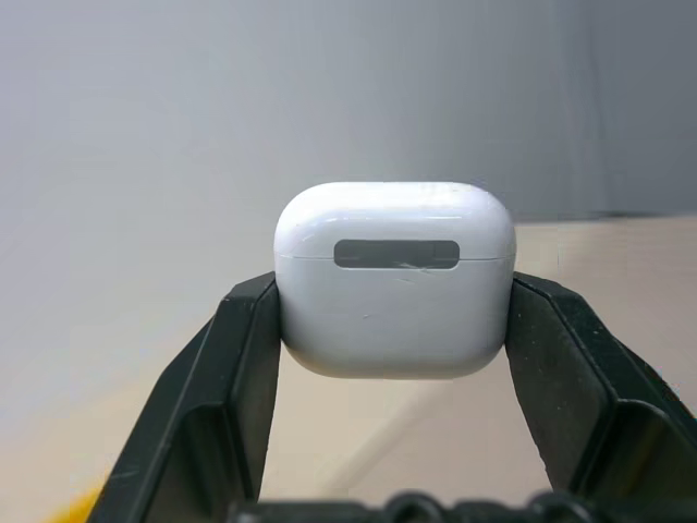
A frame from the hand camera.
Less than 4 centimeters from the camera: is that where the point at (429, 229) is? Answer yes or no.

no

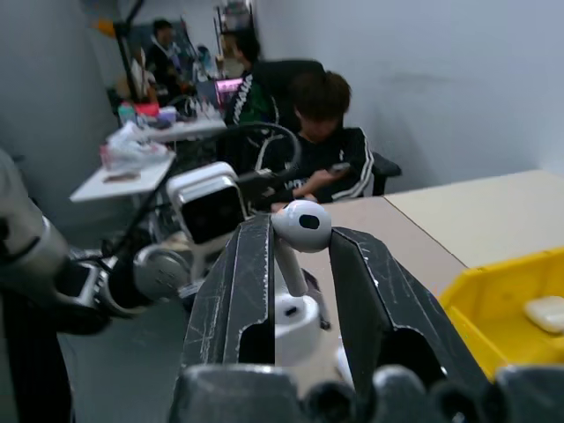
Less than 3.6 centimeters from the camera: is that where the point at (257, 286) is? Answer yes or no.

no

